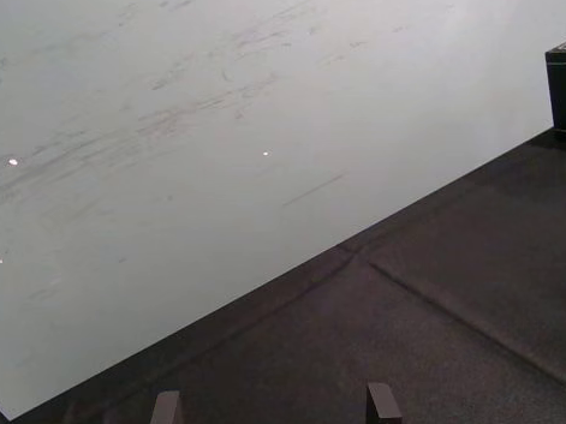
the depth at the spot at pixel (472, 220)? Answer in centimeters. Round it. about 52 centimeters
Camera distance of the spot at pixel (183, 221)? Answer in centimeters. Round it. about 69 centimeters
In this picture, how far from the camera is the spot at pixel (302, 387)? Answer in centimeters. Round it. about 41 centimeters
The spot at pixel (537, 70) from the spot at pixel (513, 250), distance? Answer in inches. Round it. about 22 inches
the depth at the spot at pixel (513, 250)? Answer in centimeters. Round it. about 44 centimeters
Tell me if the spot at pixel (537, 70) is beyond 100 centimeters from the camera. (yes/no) no
